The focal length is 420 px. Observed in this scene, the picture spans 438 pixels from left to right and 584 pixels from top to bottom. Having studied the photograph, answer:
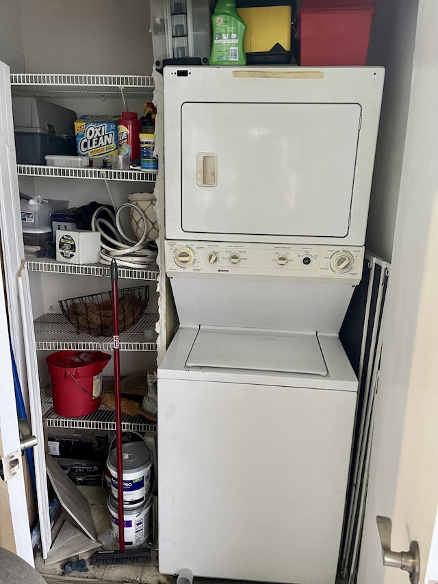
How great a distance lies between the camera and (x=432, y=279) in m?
0.64

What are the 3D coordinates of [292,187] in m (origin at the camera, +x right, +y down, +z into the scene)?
(0.26, -0.37, 1.52)

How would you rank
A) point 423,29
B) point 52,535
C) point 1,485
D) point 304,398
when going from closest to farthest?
point 423,29 < point 1,485 < point 304,398 < point 52,535

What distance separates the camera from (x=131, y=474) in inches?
71.9

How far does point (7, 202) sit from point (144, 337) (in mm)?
822

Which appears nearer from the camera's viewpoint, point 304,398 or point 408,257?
point 408,257

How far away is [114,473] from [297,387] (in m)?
0.95

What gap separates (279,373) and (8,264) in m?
1.06

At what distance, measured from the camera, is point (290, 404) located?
1518 mm

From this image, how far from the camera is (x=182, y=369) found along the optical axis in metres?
1.54

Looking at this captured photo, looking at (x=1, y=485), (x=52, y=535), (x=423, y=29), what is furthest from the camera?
(x=52, y=535)

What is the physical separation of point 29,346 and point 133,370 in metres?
0.81

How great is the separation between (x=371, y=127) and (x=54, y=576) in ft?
7.02

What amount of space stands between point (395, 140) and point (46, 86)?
4.68 ft

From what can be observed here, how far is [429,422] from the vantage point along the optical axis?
23.6 inches

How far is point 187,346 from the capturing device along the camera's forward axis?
1719 millimetres

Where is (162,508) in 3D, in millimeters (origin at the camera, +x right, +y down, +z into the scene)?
(-222, 850, 1666)

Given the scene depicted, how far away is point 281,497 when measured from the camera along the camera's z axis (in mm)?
1597

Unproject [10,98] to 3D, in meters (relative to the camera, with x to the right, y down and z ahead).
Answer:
(-0.78, -0.72, 1.58)

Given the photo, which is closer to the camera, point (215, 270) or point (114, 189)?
point (215, 270)

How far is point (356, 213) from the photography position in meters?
1.52

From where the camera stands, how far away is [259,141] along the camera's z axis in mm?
1492
